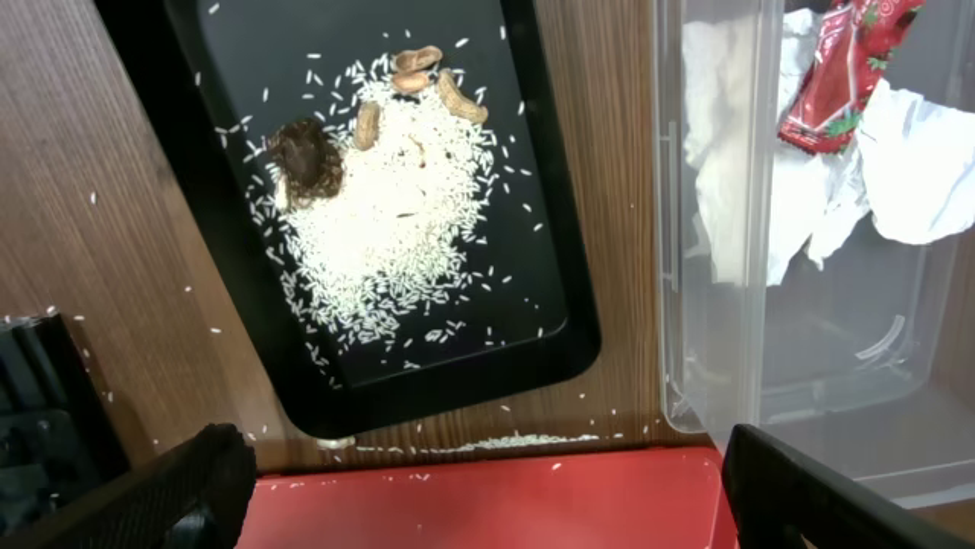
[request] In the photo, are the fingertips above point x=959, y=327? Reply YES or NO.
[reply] NO
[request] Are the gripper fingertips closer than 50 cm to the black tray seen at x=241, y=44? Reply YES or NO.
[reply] YES
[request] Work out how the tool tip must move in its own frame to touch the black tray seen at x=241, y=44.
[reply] left by 12.9 cm, up by 6.7 cm and forward by 21.2 cm
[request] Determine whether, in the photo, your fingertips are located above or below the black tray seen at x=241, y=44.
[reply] below
